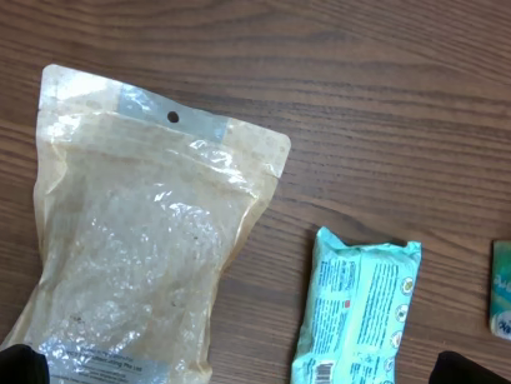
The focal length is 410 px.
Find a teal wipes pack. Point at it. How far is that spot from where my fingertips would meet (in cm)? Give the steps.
Where the fingertips would meet: at (229, 369), depth ≈ 9.5 cm
Teal wipes pack: at (364, 274), depth ≈ 27.5 cm
Forward = object depth - fingertip depth = 27.5 - 9.5 = 18.0 cm
Right of the fingertips ≈ 9.0 cm
Down from the fingertips ≈ -0.1 cm
Total distance = sqrt(forward^2 + right^2 + down^2) = sqrt(18.0^2 + 9.0^2 + (-0.1)^2) = 20.1 cm
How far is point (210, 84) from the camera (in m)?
0.280
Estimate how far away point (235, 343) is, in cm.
29.7
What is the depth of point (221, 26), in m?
0.277
